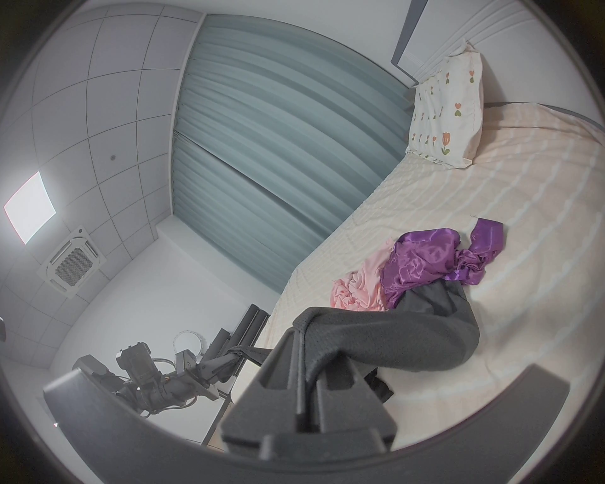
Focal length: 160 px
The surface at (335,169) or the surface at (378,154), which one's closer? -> the surface at (378,154)
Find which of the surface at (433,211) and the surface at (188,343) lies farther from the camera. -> the surface at (188,343)
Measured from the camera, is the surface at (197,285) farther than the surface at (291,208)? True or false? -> true
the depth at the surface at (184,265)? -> ~2.73 m
